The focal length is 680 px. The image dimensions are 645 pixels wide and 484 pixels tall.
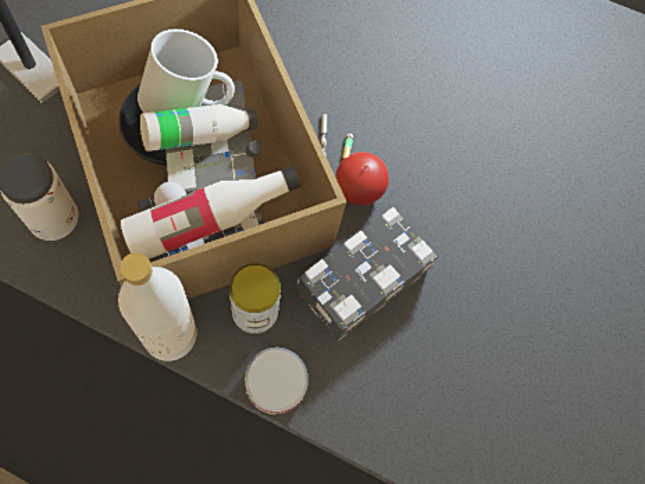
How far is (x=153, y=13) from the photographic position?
0.984 metres

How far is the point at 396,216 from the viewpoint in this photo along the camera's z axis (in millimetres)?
989

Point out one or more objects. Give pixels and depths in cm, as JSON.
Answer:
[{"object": "box", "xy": [364, 273], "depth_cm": 95.5}, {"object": "bottle", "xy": [193, 125], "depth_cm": 90.4}, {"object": "jar", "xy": [38, 196], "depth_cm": 86.9}]

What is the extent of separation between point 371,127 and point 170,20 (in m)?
0.361

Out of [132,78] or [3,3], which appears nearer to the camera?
[3,3]

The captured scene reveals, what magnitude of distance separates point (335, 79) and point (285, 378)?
50.8 cm

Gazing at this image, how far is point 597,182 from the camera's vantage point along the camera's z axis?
3.650ft

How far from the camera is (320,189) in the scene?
3.109ft

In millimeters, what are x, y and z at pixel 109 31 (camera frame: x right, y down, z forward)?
(-316, -312, 981)

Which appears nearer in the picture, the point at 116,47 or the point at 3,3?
the point at 3,3

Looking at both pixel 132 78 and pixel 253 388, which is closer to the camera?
pixel 253 388

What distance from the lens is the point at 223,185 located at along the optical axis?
860mm

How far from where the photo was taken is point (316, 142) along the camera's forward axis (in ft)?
2.957

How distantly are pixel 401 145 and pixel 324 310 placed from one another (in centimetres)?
32.5

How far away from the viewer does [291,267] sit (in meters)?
1.016

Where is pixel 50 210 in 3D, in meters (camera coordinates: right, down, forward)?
(-0.370, -0.042, 0.911)

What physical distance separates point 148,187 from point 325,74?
355 millimetres

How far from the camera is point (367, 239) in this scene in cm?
97.3
